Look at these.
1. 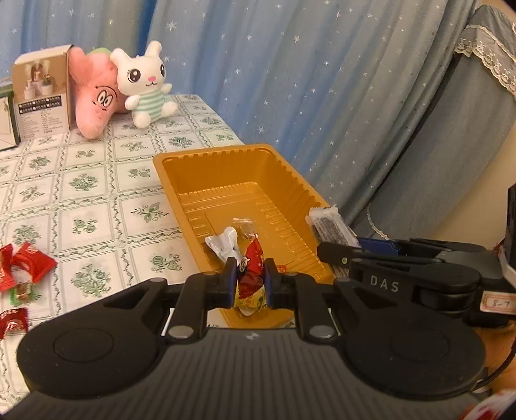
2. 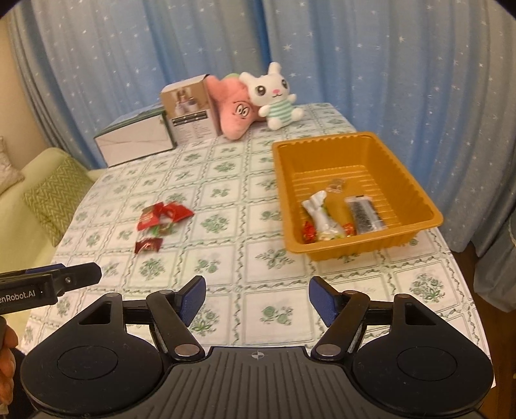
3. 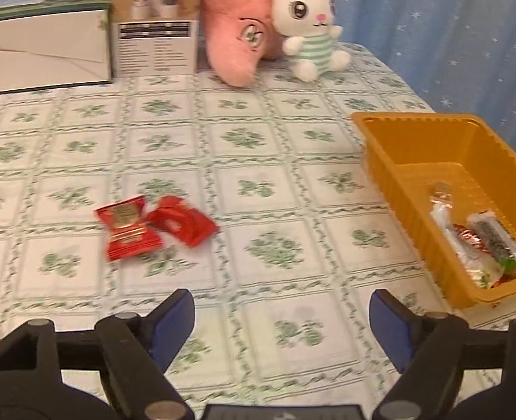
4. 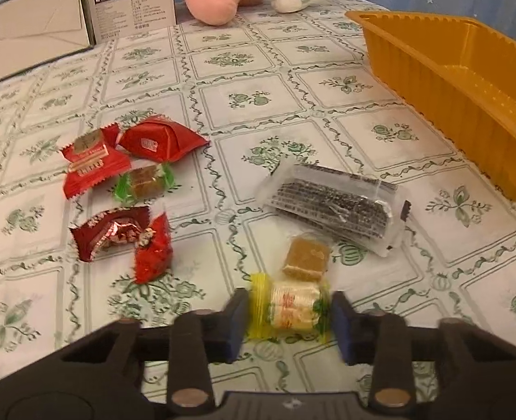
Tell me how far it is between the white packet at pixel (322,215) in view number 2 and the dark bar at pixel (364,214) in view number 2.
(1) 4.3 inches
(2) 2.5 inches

(2)

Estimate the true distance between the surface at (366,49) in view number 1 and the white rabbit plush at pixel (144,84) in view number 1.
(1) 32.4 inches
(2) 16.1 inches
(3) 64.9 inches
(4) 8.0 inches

(1)

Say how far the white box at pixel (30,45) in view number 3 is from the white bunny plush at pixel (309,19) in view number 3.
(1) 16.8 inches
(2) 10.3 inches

(1)

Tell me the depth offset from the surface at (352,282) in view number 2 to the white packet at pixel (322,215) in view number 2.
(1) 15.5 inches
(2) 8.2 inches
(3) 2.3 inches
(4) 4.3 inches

(3)

